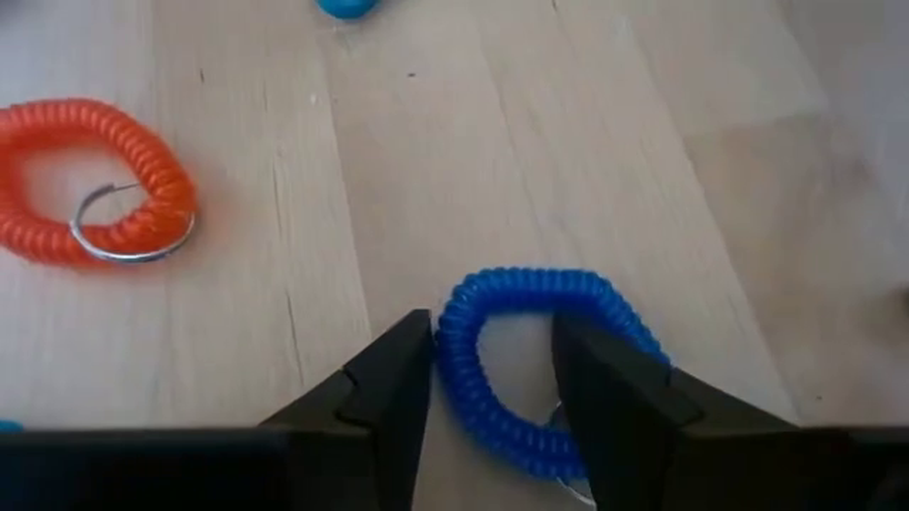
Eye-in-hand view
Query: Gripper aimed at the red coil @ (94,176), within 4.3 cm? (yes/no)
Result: no
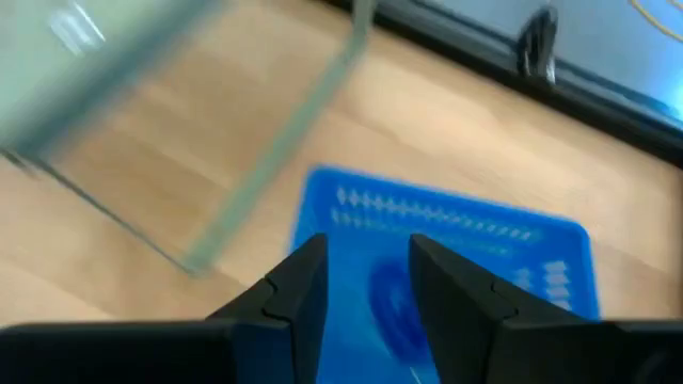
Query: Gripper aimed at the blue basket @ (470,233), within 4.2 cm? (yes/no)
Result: no
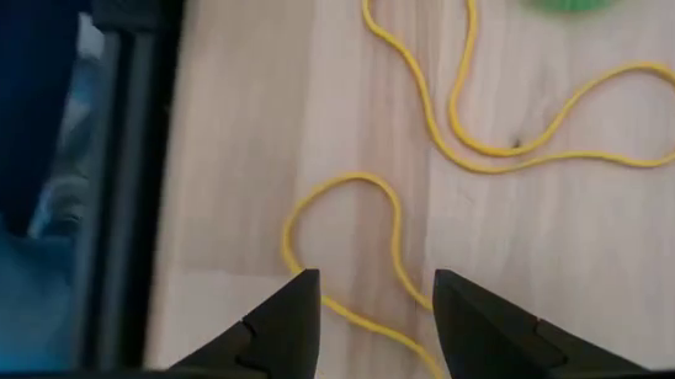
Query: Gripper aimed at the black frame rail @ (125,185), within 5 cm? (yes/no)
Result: no
